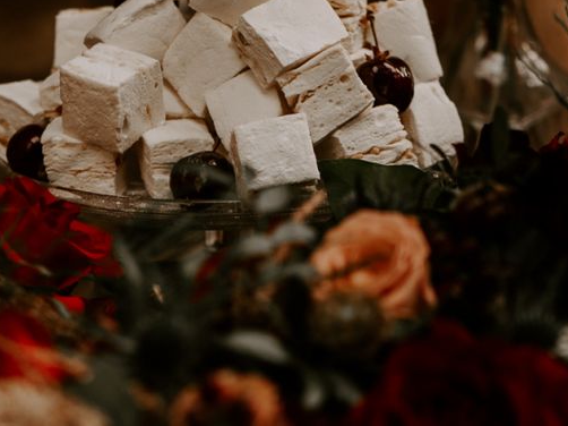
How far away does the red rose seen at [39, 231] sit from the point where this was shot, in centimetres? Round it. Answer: 57 cm, roughly.
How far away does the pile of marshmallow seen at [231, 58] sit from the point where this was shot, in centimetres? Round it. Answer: 72 cm, roughly.
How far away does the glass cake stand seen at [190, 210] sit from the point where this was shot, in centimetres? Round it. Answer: 65 cm, roughly.
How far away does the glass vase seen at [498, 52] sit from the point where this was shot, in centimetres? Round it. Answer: 90 cm, roughly.
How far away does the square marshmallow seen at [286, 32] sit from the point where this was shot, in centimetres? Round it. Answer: 69 cm, roughly.
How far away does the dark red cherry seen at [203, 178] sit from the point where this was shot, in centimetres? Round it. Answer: 66 cm, roughly.
